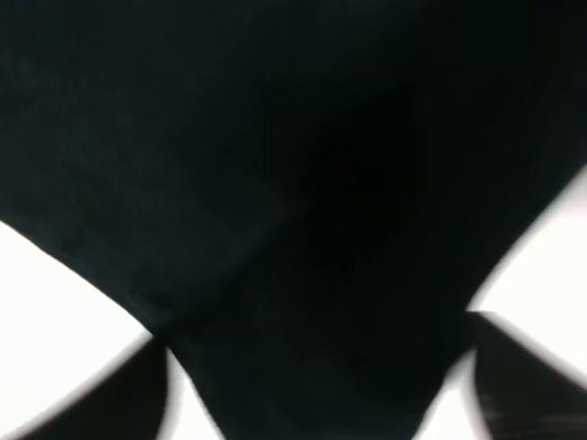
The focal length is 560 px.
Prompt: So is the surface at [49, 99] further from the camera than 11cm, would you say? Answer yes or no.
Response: yes

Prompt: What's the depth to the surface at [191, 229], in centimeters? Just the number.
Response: 21.6

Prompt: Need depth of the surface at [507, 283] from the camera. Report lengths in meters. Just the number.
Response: 0.228

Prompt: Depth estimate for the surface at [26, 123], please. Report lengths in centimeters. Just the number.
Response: 20.9

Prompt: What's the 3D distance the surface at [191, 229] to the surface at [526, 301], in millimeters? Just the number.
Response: 139

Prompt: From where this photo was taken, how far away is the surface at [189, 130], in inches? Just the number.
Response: 8.2

